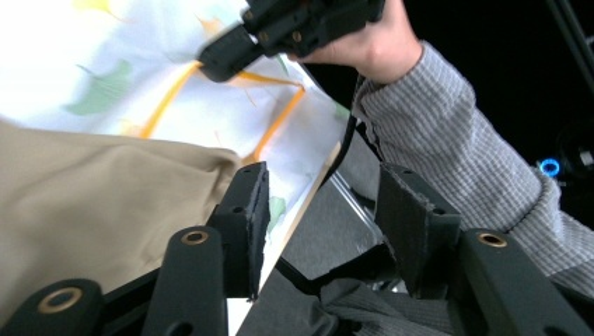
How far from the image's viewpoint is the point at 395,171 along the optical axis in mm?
95

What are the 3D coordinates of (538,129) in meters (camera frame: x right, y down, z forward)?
(0.856, -0.134, 1.058)

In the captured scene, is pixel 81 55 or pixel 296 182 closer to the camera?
pixel 81 55

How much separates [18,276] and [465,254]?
0.243 meters

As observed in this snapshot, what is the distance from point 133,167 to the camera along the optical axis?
0.247 metres

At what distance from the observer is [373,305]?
47.8cm

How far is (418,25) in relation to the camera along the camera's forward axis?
1025 mm

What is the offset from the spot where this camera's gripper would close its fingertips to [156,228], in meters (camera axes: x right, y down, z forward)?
(-0.123, 0.043, 0.131)

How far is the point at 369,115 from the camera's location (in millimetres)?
306

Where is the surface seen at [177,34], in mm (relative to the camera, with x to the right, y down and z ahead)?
(-130, -147, 332)

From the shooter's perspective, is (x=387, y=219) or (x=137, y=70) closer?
(x=387, y=219)

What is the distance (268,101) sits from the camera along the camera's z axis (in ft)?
1.272

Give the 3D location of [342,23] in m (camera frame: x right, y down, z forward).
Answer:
(0.031, -0.096, 0.200)

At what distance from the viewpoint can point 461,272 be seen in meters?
0.069

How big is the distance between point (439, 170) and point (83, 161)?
318mm

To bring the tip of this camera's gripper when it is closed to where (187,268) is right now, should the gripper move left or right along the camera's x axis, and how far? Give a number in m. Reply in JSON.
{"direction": "left", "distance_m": 0.031}

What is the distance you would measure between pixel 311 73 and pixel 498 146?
30.9 centimetres

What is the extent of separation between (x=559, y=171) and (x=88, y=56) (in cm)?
140.6

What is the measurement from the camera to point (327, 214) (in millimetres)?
1518

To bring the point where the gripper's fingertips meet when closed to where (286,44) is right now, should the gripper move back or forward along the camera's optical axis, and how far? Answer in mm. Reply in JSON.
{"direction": "forward", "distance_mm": 95}

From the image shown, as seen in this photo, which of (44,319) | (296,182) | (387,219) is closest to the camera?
(44,319)

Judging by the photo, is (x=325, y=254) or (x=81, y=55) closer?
(x=81, y=55)

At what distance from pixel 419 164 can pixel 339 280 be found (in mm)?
345

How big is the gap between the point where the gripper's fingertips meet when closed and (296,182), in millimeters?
254

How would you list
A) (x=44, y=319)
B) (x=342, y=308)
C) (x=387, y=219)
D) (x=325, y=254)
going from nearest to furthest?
(x=44, y=319), (x=387, y=219), (x=342, y=308), (x=325, y=254)

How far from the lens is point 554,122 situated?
1.024 m

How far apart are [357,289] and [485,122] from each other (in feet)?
1.195
